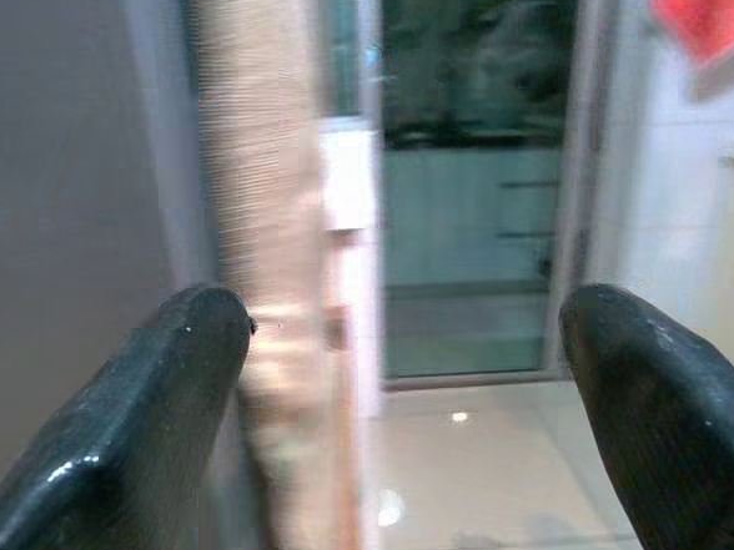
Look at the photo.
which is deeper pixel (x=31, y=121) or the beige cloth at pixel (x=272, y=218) The beige cloth at pixel (x=272, y=218)
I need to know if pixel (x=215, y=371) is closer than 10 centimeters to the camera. Yes
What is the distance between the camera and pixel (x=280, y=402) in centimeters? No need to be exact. 21 centimeters
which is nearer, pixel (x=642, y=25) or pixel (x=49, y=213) Pixel (x=49, y=213)
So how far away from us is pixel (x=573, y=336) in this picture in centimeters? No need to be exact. 9 centimeters
